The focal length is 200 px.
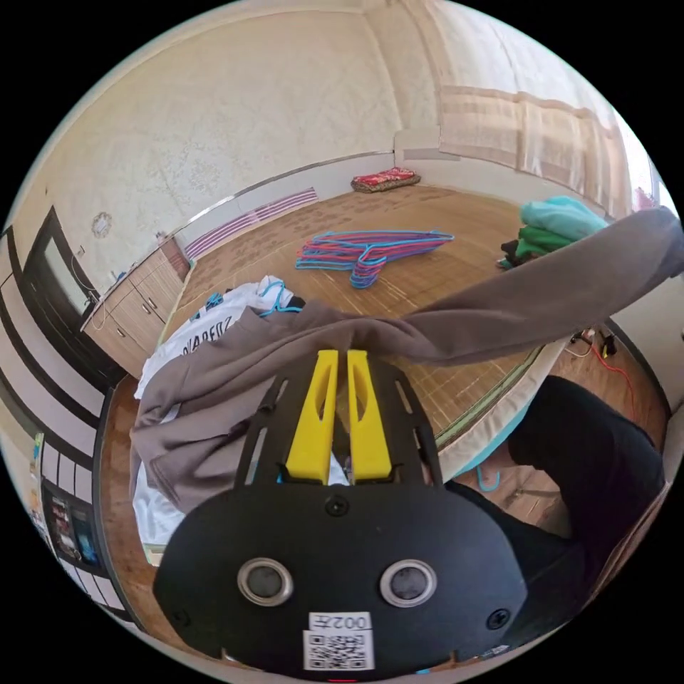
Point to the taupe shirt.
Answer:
(235,370)

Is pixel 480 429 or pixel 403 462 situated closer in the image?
pixel 403 462

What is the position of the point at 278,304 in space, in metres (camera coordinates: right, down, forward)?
(-0.183, -0.120, 0.533)

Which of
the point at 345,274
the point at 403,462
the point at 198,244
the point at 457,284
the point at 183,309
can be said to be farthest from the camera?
the point at 198,244

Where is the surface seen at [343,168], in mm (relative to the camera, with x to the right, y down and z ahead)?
(-12, -1939, 1667)

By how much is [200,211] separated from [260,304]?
1829 millimetres

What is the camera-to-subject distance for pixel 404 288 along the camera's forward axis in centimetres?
54.0

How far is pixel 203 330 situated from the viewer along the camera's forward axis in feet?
1.960

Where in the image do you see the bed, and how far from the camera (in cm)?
(427, 285), 52.6 cm

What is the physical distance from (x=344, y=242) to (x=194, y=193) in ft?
6.170

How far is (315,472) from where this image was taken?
60 millimetres

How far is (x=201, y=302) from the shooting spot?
87.8cm

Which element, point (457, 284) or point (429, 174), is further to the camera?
point (429, 174)

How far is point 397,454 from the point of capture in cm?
6.5

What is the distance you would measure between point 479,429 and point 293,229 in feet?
4.829

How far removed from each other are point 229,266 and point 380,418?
1.393 m

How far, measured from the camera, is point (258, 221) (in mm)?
1666

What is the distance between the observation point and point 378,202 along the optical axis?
4.304ft

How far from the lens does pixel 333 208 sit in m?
1.428
